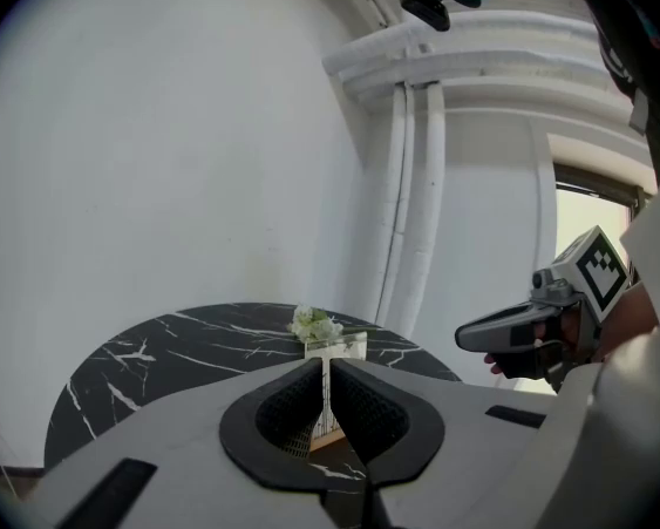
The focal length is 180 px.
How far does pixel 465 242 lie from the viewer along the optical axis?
0.760 meters

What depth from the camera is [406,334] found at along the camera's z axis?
0.747 metres

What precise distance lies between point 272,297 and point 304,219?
0.375 meters

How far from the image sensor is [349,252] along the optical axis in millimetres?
1099

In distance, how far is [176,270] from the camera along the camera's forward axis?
1.397 feet

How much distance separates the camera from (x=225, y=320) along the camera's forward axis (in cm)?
44.7

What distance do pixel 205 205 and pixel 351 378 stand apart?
60.5cm

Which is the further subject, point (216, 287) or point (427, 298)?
point (427, 298)

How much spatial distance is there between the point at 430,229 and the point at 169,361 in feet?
3.052

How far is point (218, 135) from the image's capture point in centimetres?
44.1

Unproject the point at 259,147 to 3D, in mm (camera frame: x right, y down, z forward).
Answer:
(-255, -436, 562)

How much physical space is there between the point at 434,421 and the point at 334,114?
116.8 centimetres

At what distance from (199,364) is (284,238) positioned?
557mm

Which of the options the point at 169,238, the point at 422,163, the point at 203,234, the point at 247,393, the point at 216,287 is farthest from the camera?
the point at 422,163

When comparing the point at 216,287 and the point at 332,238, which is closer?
the point at 216,287

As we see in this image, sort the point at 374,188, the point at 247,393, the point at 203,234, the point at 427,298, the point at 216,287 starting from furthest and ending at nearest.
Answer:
1. the point at 374,188
2. the point at 427,298
3. the point at 216,287
4. the point at 203,234
5. the point at 247,393

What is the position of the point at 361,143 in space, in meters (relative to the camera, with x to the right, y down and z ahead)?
(0.213, -0.800, 1.046)

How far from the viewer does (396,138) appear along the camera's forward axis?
0.771 meters

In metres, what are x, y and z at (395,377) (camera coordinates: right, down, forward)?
(0.035, 0.058, 0.080)

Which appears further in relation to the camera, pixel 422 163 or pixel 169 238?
pixel 422 163

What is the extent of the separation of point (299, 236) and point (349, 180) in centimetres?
50.9

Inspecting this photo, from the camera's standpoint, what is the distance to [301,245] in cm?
80.8

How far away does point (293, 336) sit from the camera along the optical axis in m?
0.448
